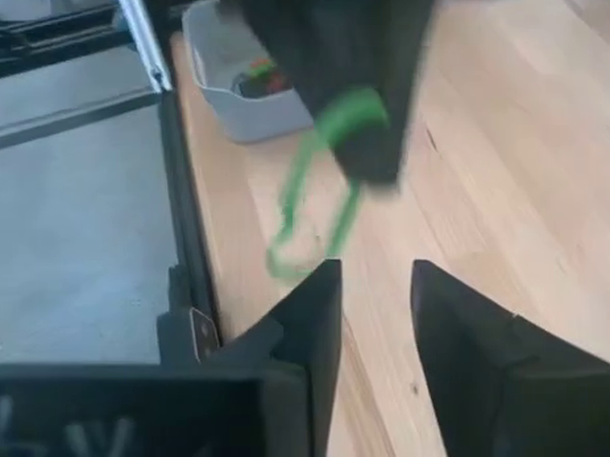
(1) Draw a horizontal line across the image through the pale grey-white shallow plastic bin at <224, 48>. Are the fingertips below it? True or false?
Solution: True.
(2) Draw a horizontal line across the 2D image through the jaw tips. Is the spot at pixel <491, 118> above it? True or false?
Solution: True.
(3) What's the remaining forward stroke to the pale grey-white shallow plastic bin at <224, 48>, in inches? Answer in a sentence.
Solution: The forward offset of the pale grey-white shallow plastic bin at <224, 48> from the gripper's fingertips along the gripper's pointing direction is 16.2 in.
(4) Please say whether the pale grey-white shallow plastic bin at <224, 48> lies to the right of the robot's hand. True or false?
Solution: False
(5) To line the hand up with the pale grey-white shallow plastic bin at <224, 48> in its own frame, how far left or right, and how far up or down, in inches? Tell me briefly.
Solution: Go 5.2 in to the left and 2.6 in up.
